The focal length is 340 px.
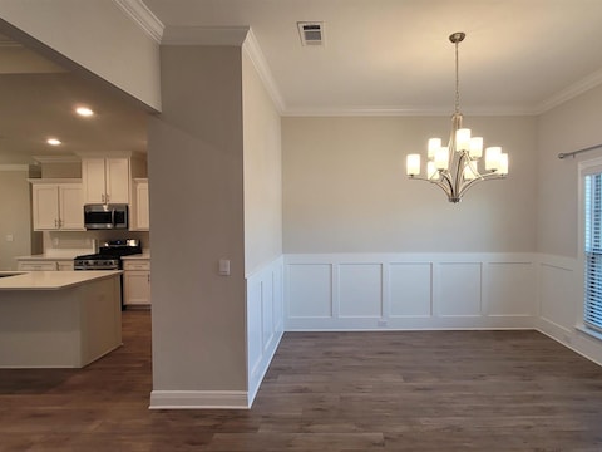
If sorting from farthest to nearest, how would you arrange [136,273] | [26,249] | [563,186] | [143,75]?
[26,249] > [136,273] > [563,186] > [143,75]

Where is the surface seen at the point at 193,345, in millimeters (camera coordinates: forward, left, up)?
(2766, 828, -942)

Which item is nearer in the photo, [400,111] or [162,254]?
[162,254]

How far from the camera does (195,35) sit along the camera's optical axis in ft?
8.73

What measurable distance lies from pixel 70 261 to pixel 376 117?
5440 mm

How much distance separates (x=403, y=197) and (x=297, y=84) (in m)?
1.91

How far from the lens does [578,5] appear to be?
7.02 feet

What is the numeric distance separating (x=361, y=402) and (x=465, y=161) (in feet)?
7.01

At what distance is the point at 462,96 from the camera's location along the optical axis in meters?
3.85

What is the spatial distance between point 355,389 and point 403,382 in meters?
0.46

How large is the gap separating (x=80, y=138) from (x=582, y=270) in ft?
21.6

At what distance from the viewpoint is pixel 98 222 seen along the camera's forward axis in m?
6.08

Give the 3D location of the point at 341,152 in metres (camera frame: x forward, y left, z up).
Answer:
(4.39, -0.55, 0.95)

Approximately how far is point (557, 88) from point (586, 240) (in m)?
1.71

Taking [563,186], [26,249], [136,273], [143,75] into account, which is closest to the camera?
[143,75]

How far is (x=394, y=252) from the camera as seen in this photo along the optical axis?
4.37 m

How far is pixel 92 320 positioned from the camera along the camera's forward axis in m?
3.86

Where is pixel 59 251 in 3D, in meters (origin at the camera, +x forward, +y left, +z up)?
(6.58, 4.31, -0.46)

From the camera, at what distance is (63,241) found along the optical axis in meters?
6.60

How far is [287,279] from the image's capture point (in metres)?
4.49

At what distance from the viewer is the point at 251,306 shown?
2.86m

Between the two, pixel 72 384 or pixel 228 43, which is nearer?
pixel 228 43

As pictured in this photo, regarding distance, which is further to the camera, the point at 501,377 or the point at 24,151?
the point at 24,151
